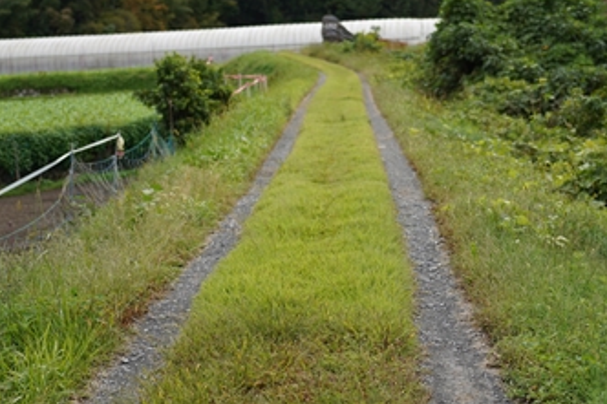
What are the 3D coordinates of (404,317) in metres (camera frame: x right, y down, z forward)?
(0.74, 0.84, 6.85)

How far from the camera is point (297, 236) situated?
936 centimetres

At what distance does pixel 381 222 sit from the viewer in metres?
9.87

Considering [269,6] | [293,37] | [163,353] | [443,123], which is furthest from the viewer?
[269,6]

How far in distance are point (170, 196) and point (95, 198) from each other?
89.9 inches

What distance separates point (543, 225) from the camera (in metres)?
9.31

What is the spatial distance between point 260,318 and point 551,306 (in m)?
2.14

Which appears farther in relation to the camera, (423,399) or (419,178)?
(419,178)

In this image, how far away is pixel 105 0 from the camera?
198 feet

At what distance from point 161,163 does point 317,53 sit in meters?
30.4

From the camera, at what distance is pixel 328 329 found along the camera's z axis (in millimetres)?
6478

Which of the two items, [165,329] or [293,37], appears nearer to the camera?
[165,329]

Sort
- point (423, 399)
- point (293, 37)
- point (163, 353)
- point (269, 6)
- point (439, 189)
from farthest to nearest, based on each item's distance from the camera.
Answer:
point (269, 6) > point (293, 37) > point (439, 189) > point (163, 353) > point (423, 399)

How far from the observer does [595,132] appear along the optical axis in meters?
18.5

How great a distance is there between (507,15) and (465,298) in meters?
20.1

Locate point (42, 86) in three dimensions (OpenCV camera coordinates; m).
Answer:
(-10.65, -4.71, 37.52)

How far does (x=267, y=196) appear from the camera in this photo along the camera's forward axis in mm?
11782

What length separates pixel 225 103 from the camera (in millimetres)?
22045

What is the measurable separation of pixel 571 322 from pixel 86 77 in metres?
34.0

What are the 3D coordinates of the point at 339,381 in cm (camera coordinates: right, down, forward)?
(21, 107, 563)

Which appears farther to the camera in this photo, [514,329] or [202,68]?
[202,68]

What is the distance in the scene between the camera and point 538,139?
57.1 feet

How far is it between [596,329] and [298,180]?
22.5 ft
